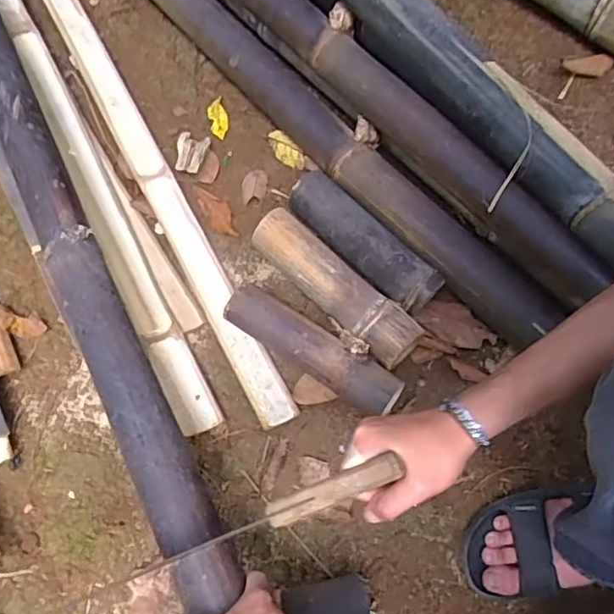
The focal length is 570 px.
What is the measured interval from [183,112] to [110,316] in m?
0.422

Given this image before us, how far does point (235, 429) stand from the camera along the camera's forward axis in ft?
2.300

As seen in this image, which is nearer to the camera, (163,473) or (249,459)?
(163,473)

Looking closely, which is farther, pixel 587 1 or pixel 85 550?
pixel 587 1

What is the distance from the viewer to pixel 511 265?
2.320 feet

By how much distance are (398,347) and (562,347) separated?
0.871ft

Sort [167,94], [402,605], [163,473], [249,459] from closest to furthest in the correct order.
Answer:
[163,473]
[402,605]
[249,459]
[167,94]

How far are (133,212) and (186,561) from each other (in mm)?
502

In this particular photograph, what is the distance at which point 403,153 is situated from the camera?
765 millimetres

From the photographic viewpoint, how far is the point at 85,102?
895 mm

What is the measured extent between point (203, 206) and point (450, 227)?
0.342m

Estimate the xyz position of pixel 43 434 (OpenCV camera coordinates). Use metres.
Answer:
(-0.323, 0.158, 0.694)

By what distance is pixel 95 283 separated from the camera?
0.617 meters

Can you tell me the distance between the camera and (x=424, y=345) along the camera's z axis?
28.58 inches

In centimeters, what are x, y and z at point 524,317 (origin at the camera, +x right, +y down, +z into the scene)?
(25.9, 1.3, 67.5)

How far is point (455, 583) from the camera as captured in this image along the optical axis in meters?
0.623

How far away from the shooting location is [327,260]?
2.371ft

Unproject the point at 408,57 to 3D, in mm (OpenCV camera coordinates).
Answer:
(121, -295, 699)

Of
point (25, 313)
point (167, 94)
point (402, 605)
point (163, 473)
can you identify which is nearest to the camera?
point (163, 473)

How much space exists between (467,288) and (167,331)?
38.0 cm

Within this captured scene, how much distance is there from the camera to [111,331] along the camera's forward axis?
589 millimetres

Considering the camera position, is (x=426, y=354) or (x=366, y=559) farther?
(x=426, y=354)

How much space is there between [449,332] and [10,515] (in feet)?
1.903
